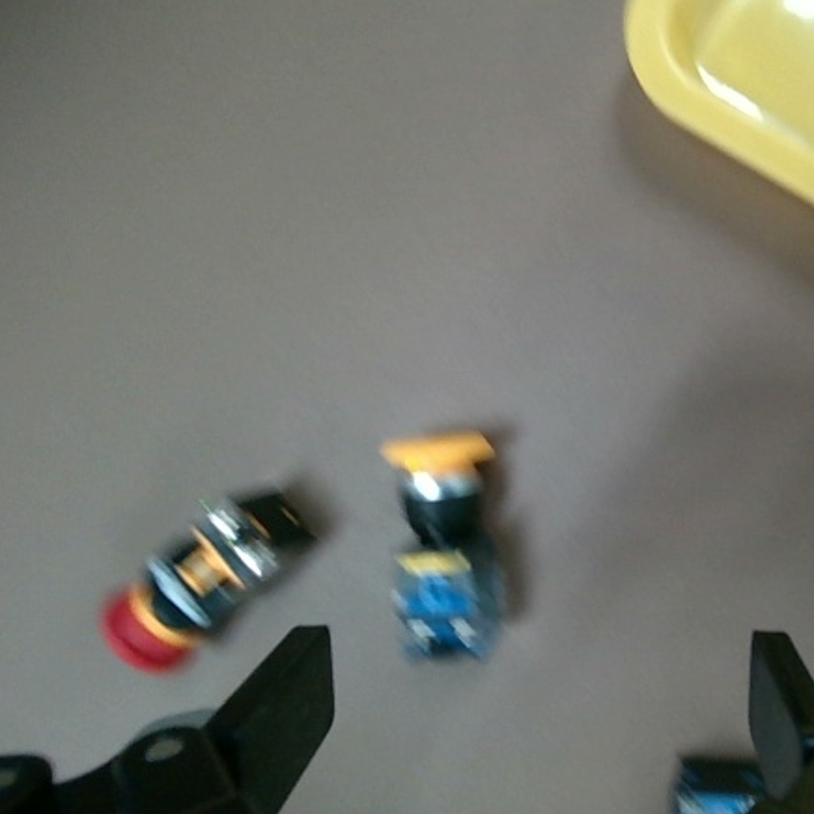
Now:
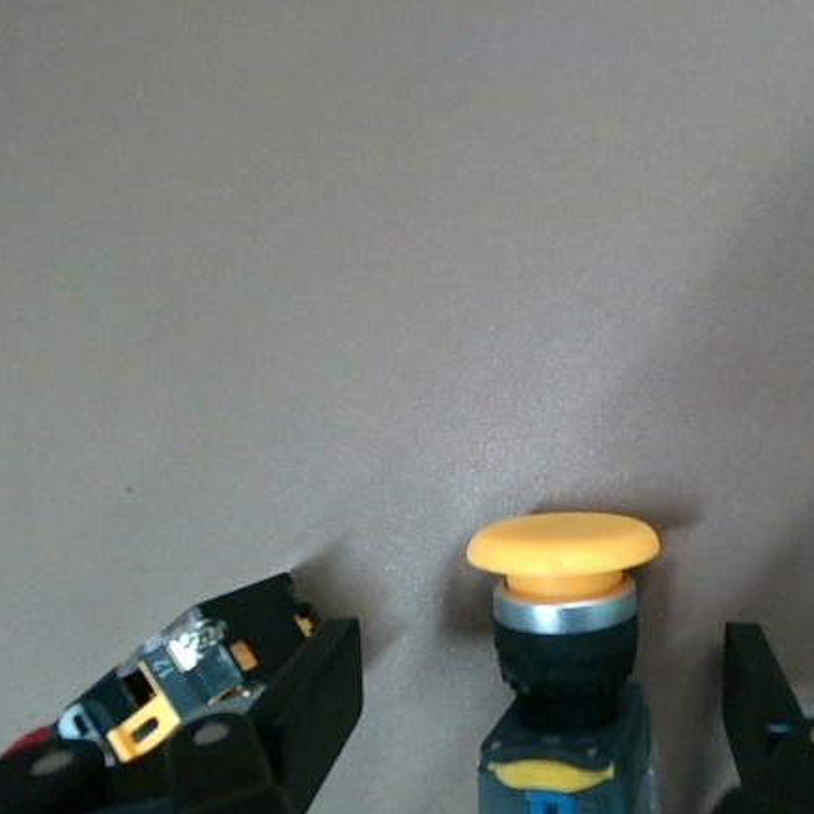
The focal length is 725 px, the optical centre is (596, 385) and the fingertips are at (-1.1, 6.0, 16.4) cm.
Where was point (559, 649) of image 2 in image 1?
[438, 505]
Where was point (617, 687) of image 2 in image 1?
[473, 528]
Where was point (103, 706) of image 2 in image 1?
[169, 554]
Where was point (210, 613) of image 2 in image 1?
[233, 499]
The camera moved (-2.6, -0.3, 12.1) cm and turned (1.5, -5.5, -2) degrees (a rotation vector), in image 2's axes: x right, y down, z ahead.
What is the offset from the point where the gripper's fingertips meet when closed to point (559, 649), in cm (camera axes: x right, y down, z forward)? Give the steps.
Match in image 1: (438, 505)
Lens distortion: small
With the camera's turn undone = (438, 505) rotated by (-1.5, 5.5, 2) degrees = (505, 518)
Shift in y = 518 - 649 = -131 px
Pixels from centre = 518 - 385 = 133 px
Depth = (focal length * move down - pixels from centre * move ahead) / shift = (725 * (-0.3) - 133 * 12.1) / (-131) = (-217.5 - 1609.3) / (-131) = -1826.8 / (-131) = 13.9 cm
Right of the camera = (x - centre x) * depth / focal length = (559 - 596) * 13.9 / 725 = -0.7 cm
Down from the camera = (y - centre y) * depth / focal length = (649 - 385) * 13.9 / 725 = 5.1 cm
From the fingertips = (right, down, depth) - fingertips = (-0.7, 5.1, 13.9) - (-1.1, 6.0, 16.4) = (0.4, -0.9, -2.5) cm
Would the fingertips close on that exact spot? maybe
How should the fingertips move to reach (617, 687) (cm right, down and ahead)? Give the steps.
Match in image 1: (473, 528)
Lens distortion: small
With the camera's turn undone = (473, 528) rotated by (-1.5, 5.5, 2) degrees = (538, 543)
Shift in y = 543 - 687 = -144 px
Pixels from centre = 543 - 385 = 158 px
Depth = (focal length * move down - pixels from centre * move ahead) / shift = (725 * (-0.3) - 158 * 12.1) / (-144) = (-217.5 - 1911.8) / (-144) = -2129.3 / (-144) = 14.8 cm
Right of the camera = (x - centre x) * depth / focal length = (617 - 596) * 14.8 / 725 = 0.4 cm
Down from the camera = (y - centre y) * depth / focal length = (687 - 385) * 14.8 / 725 = 6.2 cm
From the fingertips = (right, down, depth) - fingertips = (0.4, 6.2, 14.8) - (-1.1, 6.0, 16.4) = (1.5, 0.2, -1.6) cm
Would the fingertips close on that exact spot? yes
